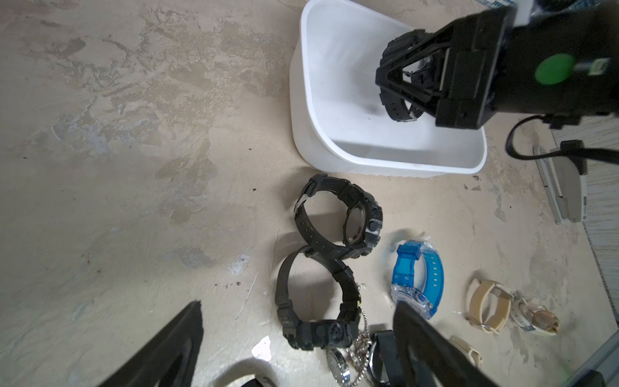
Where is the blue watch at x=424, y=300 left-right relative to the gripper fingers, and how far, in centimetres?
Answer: right by 12.3
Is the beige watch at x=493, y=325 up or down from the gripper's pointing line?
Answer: down
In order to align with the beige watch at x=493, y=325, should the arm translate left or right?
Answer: right
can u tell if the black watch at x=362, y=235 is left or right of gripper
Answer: right
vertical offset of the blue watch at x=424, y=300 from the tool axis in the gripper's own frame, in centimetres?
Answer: down by 10.0
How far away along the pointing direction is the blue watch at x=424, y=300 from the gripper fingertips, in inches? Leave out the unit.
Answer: 3.1
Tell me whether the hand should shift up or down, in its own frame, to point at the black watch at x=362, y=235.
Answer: down
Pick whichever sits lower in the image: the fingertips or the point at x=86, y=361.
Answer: the point at x=86, y=361
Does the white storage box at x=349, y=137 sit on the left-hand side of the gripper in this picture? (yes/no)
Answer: no
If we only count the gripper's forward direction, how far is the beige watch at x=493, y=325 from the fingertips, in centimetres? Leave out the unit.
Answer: 10.8
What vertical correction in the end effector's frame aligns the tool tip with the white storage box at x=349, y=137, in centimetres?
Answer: up by 2.0
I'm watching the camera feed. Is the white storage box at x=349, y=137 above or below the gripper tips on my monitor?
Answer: above
